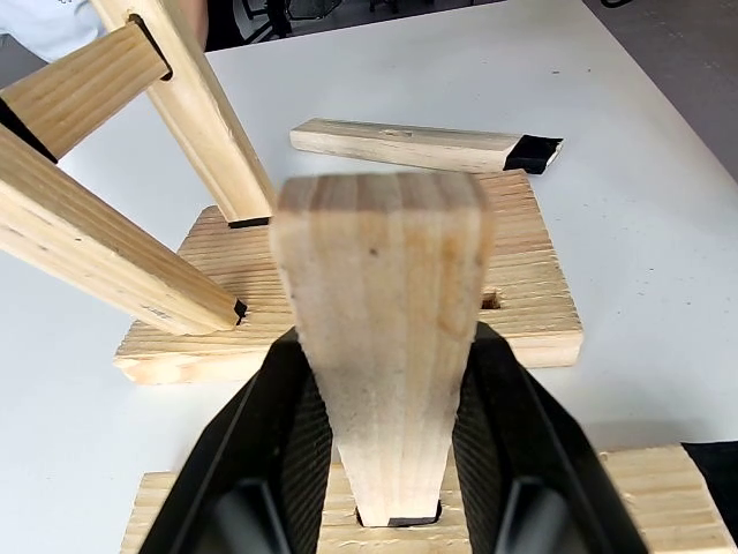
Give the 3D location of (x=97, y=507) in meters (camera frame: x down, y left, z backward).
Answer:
(0.090, 0.124, -0.151)

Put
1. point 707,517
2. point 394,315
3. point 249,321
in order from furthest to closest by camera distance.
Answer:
point 249,321, point 707,517, point 394,315

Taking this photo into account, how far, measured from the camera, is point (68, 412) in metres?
0.183

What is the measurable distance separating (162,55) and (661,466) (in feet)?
0.919

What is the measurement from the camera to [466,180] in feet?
0.176

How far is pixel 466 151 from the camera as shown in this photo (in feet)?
0.842

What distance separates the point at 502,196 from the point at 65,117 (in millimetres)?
210

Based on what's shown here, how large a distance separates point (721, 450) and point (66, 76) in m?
0.291

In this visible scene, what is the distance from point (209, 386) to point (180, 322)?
3.7cm

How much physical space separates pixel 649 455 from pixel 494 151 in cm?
20.5

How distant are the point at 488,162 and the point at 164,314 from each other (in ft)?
0.744

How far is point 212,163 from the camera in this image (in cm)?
21.4

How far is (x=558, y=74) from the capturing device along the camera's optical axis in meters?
0.339

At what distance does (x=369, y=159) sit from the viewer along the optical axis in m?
0.296

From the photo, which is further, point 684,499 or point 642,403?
point 642,403

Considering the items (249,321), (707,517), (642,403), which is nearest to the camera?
(707,517)

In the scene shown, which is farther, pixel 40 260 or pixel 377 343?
pixel 40 260

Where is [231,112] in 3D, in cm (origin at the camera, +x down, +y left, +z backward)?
(-11.2, 9.0, -21.0)

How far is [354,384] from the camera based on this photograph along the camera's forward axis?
0.222ft

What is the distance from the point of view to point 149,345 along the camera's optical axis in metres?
0.181

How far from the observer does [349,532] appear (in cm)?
11.7

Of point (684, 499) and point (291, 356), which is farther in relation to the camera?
point (684, 499)

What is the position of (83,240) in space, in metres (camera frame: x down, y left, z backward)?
(-0.021, 0.104, -0.122)
